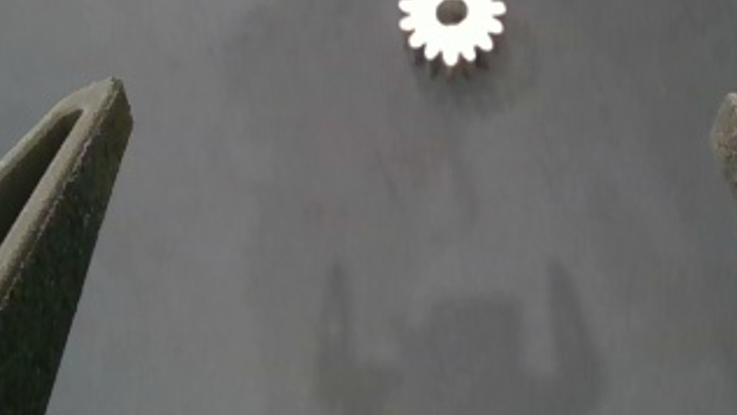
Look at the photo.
<question>please estimate depth for pixel (703, 229)</question>
<answer>approx. 370 mm</answer>
<question>Estimate the camera's range to pixel (180, 325).</question>
<answer>approx. 393 mm</answer>
<question>Does pixel (1, 96) lie beyond 260 mm of the camera? (Y/N)</question>
<answer>Y</answer>
<question>how far away is pixel (215, 406) from the camera in this shot</question>
<answer>approx. 388 mm</answer>
<question>Pixel (302, 390) is how far from the camera?</question>
<answer>approx. 384 mm</answer>
<question>Pixel (40, 99) is how far from the camera?</question>
<answer>approx. 410 mm</answer>
<question>Give the 3D distance separating pixel (1, 96) and pixel (229, 127).</question>
<answer>approx. 133 mm</answer>
<question>Could you work out the distance between pixel (703, 229) and pixel (302, 390)?</question>
<answer>approx. 211 mm</answer>
